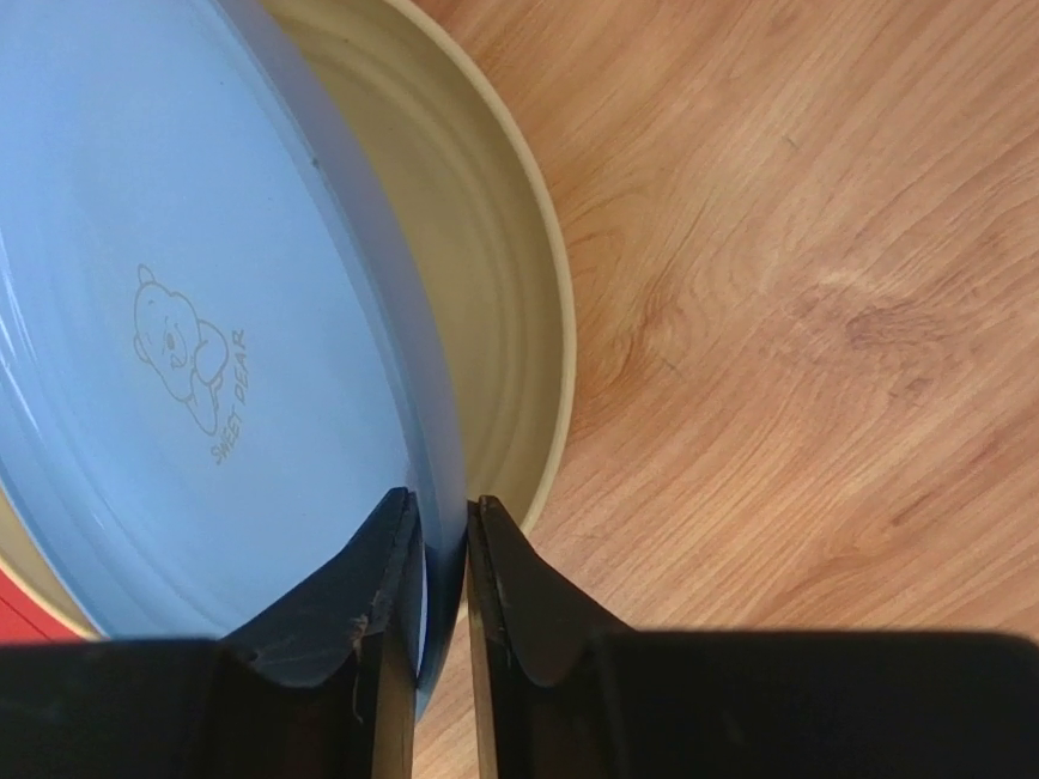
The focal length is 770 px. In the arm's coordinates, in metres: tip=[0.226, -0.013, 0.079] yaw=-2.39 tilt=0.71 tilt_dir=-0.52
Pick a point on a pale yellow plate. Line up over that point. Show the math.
Pale yellow plate: at (420, 104)
Where the gripper would land: (498, 442)
Gap right in the picture: about -0.020 m
Gap up in the picture: about 0.086 m
Picture right, in the arm's axes = (cos(yaw), sin(yaw)) = (cos(-2.39), sin(-2.39)) = (-0.731, -0.683)
Picture up, in the arm's axes = (-sin(yaw), cos(yaw)) = (0.683, -0.731)
Move = gap right * picture right + gap up * picture up = -0.020 * (-0.731, -0.683) + 0.086 * (0.683, -0.731) = (0.073, -0.049) m
Target = tip + move = (0.226, -0.013) + (0.073, -0.049) = (0.299, -0.062) m
Length of the move = sqrt(0.073^2 + (-0.049)^2) = 0.088 m
Lined up to begin with (within 0.02 m)? 0.088 >= 0.02, so no
